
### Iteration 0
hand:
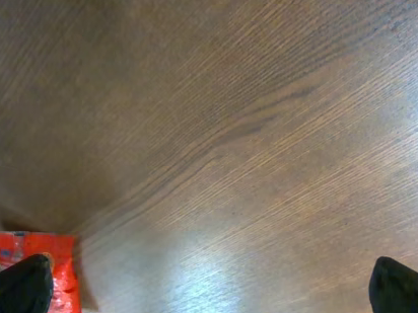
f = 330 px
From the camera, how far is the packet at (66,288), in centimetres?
42.1 cm

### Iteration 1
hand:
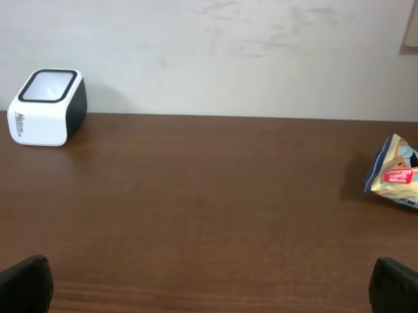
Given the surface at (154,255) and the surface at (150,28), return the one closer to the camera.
the surface at (154,255)
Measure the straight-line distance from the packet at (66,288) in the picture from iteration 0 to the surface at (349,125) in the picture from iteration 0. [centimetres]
38.7 cm
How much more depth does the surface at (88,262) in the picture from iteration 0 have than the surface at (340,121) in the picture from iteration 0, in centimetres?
14.0 cm
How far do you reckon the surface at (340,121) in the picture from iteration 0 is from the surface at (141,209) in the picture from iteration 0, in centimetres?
21.4 cm
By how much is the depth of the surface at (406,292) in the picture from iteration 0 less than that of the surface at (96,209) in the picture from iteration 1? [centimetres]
30.6 cm
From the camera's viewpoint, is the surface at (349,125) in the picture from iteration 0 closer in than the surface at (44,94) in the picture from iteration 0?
yes
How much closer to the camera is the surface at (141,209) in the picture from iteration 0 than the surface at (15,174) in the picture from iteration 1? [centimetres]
9.4 cm
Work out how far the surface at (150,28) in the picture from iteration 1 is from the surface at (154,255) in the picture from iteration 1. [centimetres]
39.9 cm
